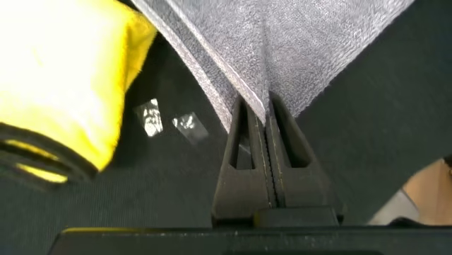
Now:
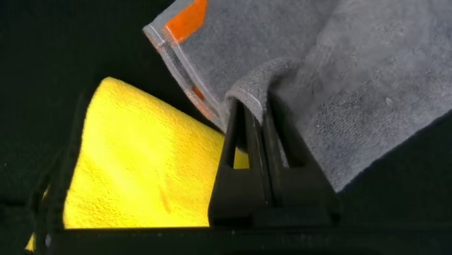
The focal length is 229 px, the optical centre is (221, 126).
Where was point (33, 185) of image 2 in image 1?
out of view
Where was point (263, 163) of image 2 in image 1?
on the gripper
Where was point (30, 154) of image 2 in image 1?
out of view
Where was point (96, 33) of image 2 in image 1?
out of view
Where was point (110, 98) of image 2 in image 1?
out of view
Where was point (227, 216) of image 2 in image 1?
on the gripper
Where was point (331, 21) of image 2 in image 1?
out of view
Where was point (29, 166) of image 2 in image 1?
out of view
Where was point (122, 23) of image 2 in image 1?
out of view
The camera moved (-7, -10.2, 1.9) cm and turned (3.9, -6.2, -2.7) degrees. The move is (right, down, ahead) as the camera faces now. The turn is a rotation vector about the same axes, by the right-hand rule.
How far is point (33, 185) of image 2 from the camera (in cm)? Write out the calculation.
In image 1: out of view, so can't triangulate
Depth ≈ 18.6 cm
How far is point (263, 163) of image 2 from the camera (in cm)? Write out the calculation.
In image 1: it moves with the camera, so can't triangulate
Depth ≈ 8.8 cm
